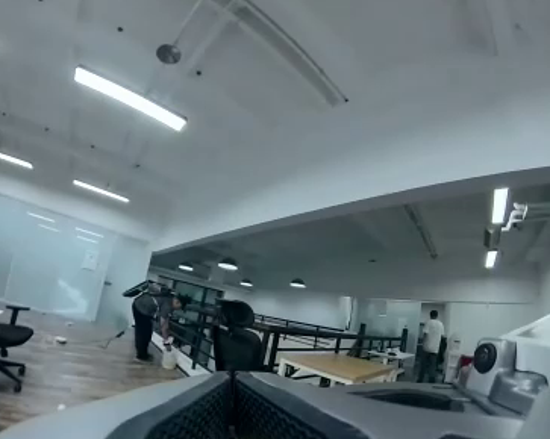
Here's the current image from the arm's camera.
### Between the spot at (173, 180) and the spot at (278, 306), what's closest to the camera?
spot at (173, 180)

### Tell me the distance from the viewpoint to the spot at (141, 209). (Unit: cm) Just the number.
542

### the depth at the spot at (102, 76), in cm? Just the number.
165

### At what distance from the camera does the spot at (170, 71) appear, in cm? Just the number.
253

